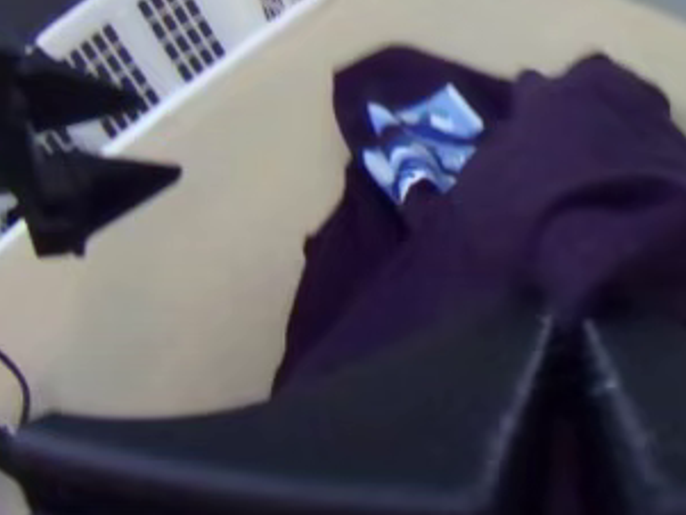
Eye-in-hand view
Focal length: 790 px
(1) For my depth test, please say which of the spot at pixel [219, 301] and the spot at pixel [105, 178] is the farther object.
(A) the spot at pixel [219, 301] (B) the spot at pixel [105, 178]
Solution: A
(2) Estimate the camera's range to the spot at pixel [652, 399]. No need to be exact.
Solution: 2 inches
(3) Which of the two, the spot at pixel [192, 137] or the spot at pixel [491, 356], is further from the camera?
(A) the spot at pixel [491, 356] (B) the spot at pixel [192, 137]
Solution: B
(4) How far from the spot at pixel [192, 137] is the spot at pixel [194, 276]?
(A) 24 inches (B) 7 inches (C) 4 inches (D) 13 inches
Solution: B
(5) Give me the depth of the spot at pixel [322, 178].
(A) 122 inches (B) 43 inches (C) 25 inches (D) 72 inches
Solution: C
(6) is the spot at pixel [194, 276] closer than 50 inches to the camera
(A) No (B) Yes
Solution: B
